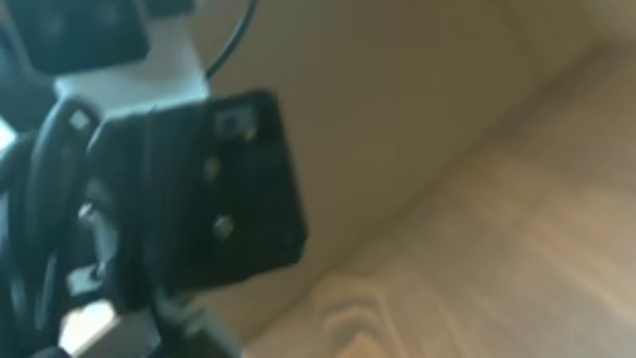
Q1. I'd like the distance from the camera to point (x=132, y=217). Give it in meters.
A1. 0.199 m

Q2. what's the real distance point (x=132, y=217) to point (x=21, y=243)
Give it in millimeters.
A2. 56 mm

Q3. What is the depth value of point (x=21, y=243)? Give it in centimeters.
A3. 23.1 cm

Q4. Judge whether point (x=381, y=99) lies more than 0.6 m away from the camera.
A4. yep

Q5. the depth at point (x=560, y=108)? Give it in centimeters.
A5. 100.4 cm

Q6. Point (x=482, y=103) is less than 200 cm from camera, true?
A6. yep

